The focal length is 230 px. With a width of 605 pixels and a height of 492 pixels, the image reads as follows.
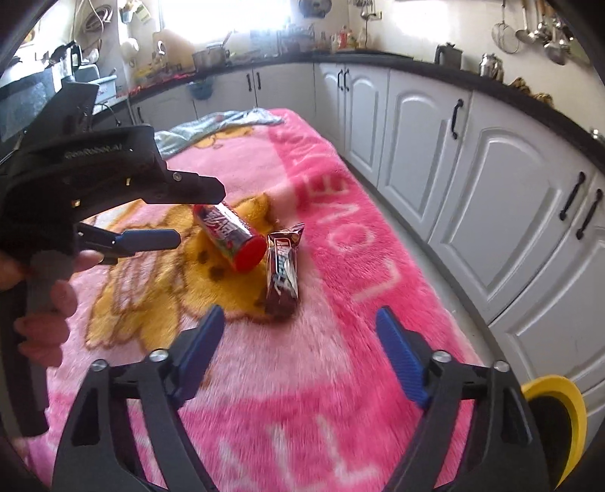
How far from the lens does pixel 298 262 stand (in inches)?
7.30

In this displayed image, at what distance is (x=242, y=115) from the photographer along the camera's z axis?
53.1cm

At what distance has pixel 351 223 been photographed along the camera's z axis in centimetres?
21.3

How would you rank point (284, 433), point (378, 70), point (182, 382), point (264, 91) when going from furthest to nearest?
point (264, 91), point (378, 70), point (284, 433), point (182, 382)

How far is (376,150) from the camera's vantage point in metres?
0.976

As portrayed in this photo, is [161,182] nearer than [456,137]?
Yes

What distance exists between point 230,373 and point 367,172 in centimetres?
117.6

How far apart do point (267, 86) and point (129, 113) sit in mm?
960

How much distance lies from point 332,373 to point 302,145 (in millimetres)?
320

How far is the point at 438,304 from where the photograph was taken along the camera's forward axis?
0.476ft

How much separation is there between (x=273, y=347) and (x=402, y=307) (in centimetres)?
9.2

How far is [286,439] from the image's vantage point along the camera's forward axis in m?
0.097

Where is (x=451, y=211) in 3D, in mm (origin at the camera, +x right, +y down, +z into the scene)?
(495, -123, 639)

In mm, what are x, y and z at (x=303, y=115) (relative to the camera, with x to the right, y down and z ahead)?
(22, -962, 1486)

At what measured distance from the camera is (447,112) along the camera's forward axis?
1.663ft

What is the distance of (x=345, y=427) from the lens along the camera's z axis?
99mm

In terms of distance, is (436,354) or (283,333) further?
(283,333)
